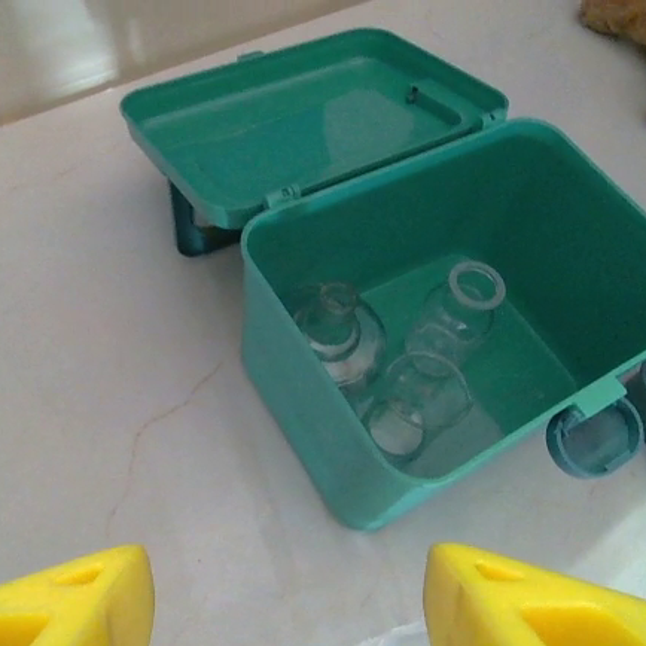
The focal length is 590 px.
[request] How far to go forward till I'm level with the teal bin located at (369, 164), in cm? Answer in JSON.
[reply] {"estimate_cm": 27.1}
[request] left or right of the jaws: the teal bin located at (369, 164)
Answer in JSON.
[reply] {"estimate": "right"}
